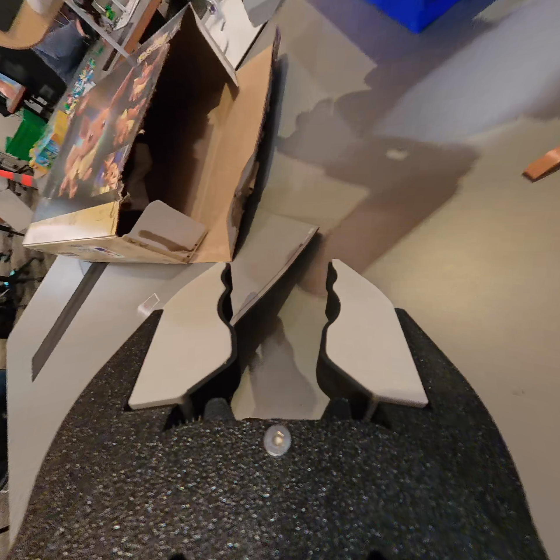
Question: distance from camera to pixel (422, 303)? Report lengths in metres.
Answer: Depth: 0.144 m.

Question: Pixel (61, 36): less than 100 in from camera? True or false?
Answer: true

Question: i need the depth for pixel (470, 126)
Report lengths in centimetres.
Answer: I'd estimate 15.6 cm.

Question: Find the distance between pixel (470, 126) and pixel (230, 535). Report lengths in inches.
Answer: Roughly 9.0 in in a straight line.

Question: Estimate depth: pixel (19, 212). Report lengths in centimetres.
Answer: It's roughly 294.8 cm from the lens.

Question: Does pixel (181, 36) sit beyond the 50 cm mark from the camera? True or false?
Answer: false

